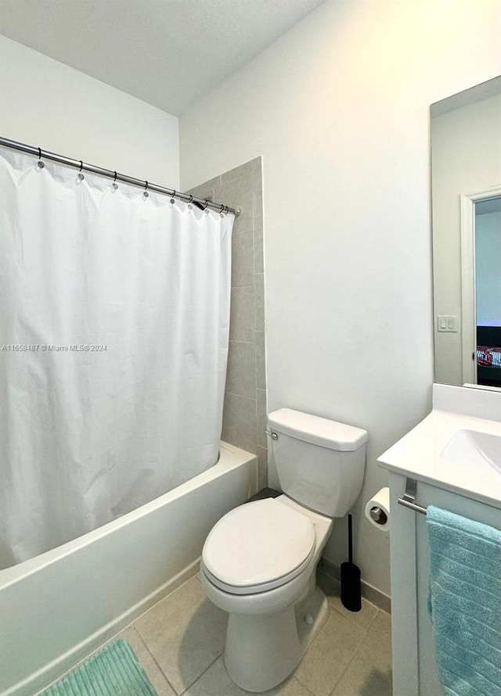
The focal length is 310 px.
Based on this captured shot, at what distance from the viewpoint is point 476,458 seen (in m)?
0.91

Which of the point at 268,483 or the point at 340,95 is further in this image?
the point at 268,483

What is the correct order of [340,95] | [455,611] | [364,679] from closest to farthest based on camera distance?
[455,611] < [364,679] < [340,95]

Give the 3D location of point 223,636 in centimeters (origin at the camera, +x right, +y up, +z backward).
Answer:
(-10, -112, -122)

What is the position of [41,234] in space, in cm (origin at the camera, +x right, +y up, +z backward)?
(-78, 42, -117)

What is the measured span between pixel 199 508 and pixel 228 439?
486 millimetres

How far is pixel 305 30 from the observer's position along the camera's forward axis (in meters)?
1.38

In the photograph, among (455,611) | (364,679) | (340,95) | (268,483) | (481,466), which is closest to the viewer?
(455,611)

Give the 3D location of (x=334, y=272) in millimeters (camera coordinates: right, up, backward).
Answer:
(362, 325, -1354)

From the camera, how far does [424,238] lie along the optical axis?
1.11 m

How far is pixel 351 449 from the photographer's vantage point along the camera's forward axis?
1220 millimetres

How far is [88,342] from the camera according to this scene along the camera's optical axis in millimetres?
1298

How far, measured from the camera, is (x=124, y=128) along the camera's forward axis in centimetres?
182

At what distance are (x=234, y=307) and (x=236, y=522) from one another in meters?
1.08

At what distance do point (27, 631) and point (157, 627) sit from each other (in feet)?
1.53

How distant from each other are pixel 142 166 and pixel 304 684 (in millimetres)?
2531

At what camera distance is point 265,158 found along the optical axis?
1567 millimetres

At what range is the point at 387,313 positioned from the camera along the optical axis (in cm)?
122

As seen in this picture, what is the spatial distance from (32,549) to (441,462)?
1490 mm

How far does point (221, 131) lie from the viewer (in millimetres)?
1769

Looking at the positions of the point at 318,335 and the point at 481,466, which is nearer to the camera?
the point at 481,466

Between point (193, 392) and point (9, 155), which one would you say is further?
point (193, 392)

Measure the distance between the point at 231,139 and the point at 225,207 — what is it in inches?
15.6
